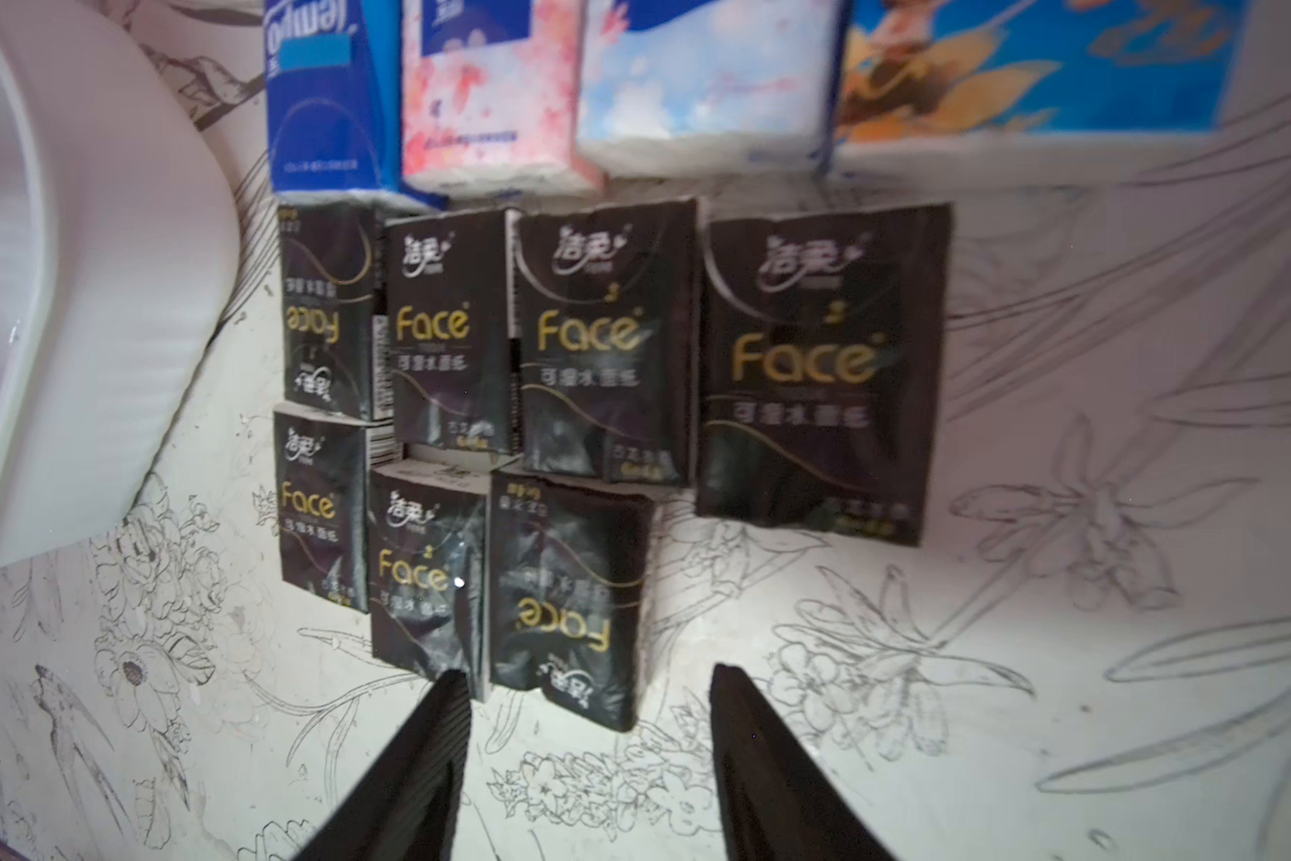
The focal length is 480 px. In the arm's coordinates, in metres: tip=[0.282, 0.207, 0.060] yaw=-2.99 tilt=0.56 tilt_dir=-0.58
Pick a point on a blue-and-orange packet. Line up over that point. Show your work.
Blue-and-orange packet: pixel (1033, 74)
Where the gripper would land: (649, 617)
Offset right in the picture ≈ 0.066 m
Offset up in the picture ≈ 0.102 m
Picture right, in the arm's axes = (cos(yaw), sin(yaw)) = (cos(-2.99), sin(-2.99)) = (-0.989, -0.151)
Picture up, in the arm's axes = (-sin(yaw), cos(yaw)) = (0.151, -0.989)
Move = offset right × picture right + offset up × picture up = 0.066 × (-0.989, -0.151) + 0.102 × (0.151, -0.989) = (-0.050, -0.111) m
New position = tip + move = (0.282, 0.207) + (-0.050, -0.111) = (0.232, 0.096) m
Length of the move = √((-0.050)² + (-0.111)²) = 0.122 m
Lined up to begin with (within 0.02 m)? 0.122 ≥ 0.02, so no
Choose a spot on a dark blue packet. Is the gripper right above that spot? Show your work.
Dark blue packet: pixel (320, 112)
Where the gripper would land: (649, 617)
Offset right in the picture ≈ -0.093 m
Offset up in the picture ≈ 0.126 m
Picture right, in the arm's axes = (cos(yaw), sin(yaw)) = (cos(-2.99), sin(-2.99)) = (-0.989, -0.151)
Picture up, in the arm's axes = (-sin(yaw), cos(yaw)) = (0.151, -0.989)
Move = offset right × picture right + offset up × picture up = -0.093 × (-0.989, -0.151) + 0.126 × (0.151, -0.989) = (0.111, -0.111) m
New position = tip + move = (0.282, 0.207) + (0.111, -0.111) = (0.393, 0.096) m
Length of the move = √(0.111² + (-0.111)²) = 0.157 m
Lined up (within 0.02 m)? 0.157 ≥ 0.02, so no
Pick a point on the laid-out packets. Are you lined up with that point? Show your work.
Laid-out packets: pixel (584, 336)
Where the gripper would land: (649, 617)
Offset right in the picture ≈ -0.015 m
Offset up in the picture ≈ 0.067 m
Picture right, in the arm's axes = (cos(yaw), sin(yaw)) = (cos(-2.99), sin(-2.99)) = (-0.989, -0.151)
Picture up, in the arm's axes = (-sin(yaw), cos(yaw)) = (0.151, -0.989)
Move = offset right × picture right + offset up × picture up = -0.015 × (-0.989, -0.151) + 0.067 × (0.151, -0.989) = (0.025, -0.064) m
New position = tip + move = (0.282, 0.207) + (0.025, -0.064) = (0.307, 0.143) m
Length of the move = √(0.025² + (-0.064)²) = 0.069 m
Lined up (within 0.02 m)? 0.069 ≥ 0.02, so no
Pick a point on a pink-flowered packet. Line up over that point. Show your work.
Pink-flowered packet: pixel (491, 112)
Where the gripper would land: (649, 617)
Offset right in the picture ≈ -0.036 m
Offset up in the picture ≈ 0.117 m
Picture right, in the arm's axes = (cos(yaw), sin(yaw)) = (cos(-2.99), sin(-2.99)) = (-0.989, -0.151)
Picture up, in the arm's axes = (-sin(yaw), cos(yaw)) = (0.151, -0.989)
Move = offset right × picture right + offset up × picture up = -0.036 × (-0.989, -0.151) + 0.117 × (0.151, -0.989) = (0.053, -0.110) m
New position = tip + move = (0.282, 0.207) + (0.053, -0.110) = (0.335, 0.097) m
Length of the move = √(0.053² + (-0.110)²) = 0.122 m
Lined up to begin with (within 0.02 m)? 0.122 ≥ 0.02, so no
